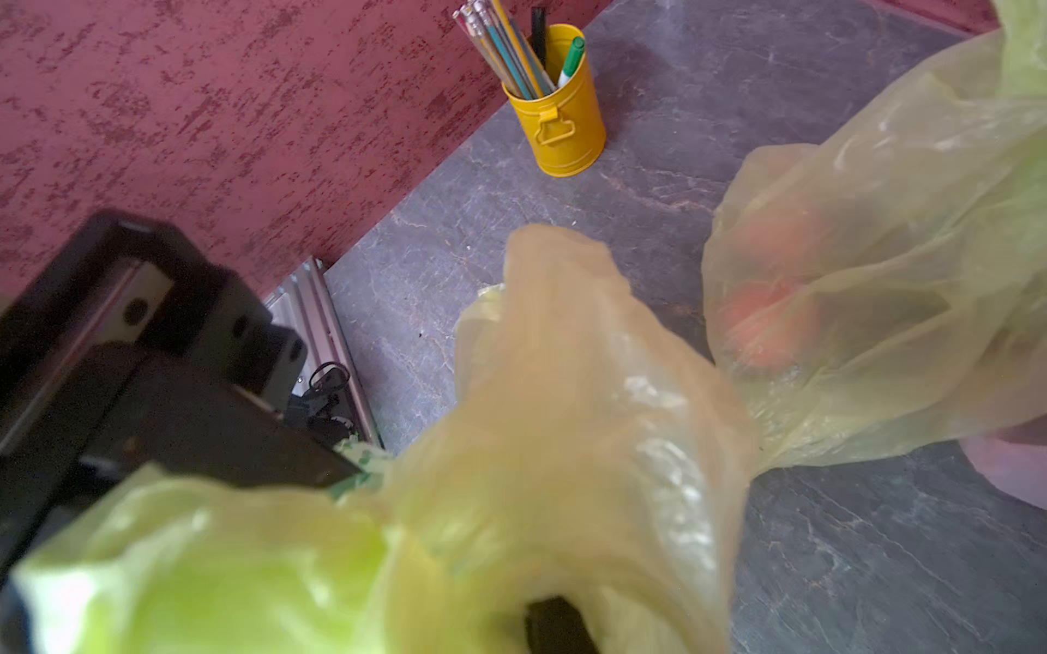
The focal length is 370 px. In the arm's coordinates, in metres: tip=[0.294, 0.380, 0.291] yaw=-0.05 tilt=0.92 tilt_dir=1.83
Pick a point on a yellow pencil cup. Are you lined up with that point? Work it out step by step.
Yellow pencil cup: at (561, 121)
Spot straight below the gripper: (633, 499)
Gap right in the image ≈ -0.025 m
Gap up in the image ≈ 0.339 m
Image right, in the arm's axes = (cos(yaw), sin(yaw)) = (cos(-0.05), sin(-0.05)) = (0.999, -0.050)
Image up, in the arm's axes = (-sin(yaw), cos(yaw)) = (0.050, 0.999)
Move = gap right × image right + gap up × image up = -0.025 × (0.999, -0.050) + 0.339 × (0.050, 0.999) = (-0.008, 0.340) m
Target = tip + move = (0.294, 0.380) + (-0.008, 0.340) = (0.286, 0.720) m
Distance to move = √((-0.008)² + 0.340²) = 0.340 m
Lined up (within 0.02 m)? 0.340 ≥ 0.02, so no
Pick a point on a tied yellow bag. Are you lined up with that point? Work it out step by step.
Tied yellow bag: at (874, 264)
Spot straight below the gripper: (633, 499)
Gap right in the image ≈ 0.149 m
Gap up in the image ≈ 0.111 m
Image right, in the arm's axes = (cos(yaw), sin(yaw)) = (cos(-0.05), sin(-0.05)) = (0.999, -0.050)
Image up, in the arm's axes = (-sin(yaw), cos(yaw)) = (0.050, 0.999)
Move = gap right × image right + gap up × image up = 0.149 × (0.999, -0.050) + 0.111 × (0.050, 0.999) = (0.154, 0.103) m
Target = tip + move = (0.294, 0.380) + (0.154, 0.103) = (0.448, 0.483) m
Distance to move = √(0.154² + 0.103²) = 0.185 m
Lined up (within 0.02 m)? 0.185 ≥ 0.02, so no
